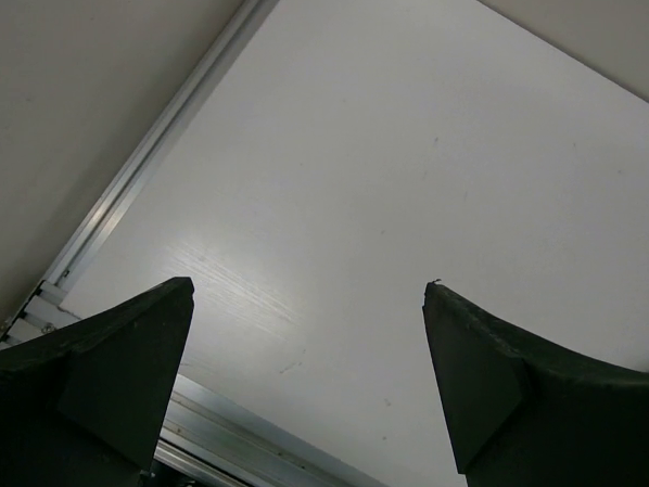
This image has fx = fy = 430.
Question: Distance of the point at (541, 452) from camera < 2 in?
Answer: no

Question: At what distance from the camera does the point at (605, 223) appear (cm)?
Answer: Roughly 61.7 cm from the viewpoint.

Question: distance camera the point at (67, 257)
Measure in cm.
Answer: 50.3 cm or so.

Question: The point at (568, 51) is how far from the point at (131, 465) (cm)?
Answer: approx 80.8 cm

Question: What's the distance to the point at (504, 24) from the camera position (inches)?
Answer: The camera is 26.4 in from the point at (504, 24).

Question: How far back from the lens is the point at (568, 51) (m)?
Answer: The point at (568, 51) sits about 0.678 m away.

